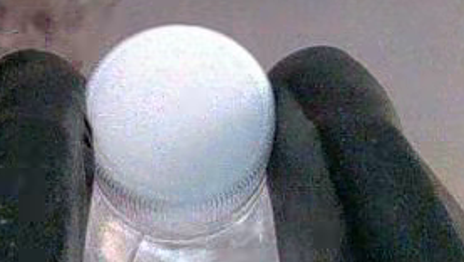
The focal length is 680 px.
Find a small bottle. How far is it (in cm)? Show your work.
Position in the image: (180, 101)
Edges: (96, 181), (264, 174)
Span in pixels = √((264 - 96)² + (181 - 174)²) = 168 px
Real span ≈ 2.3 cm
Distance from the camera = focal length · real span / span in pixels = 680 · 2.3 / 168 = 9.3 cm
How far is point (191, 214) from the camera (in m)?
0.09
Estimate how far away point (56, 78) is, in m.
0.09
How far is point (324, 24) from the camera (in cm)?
61.3
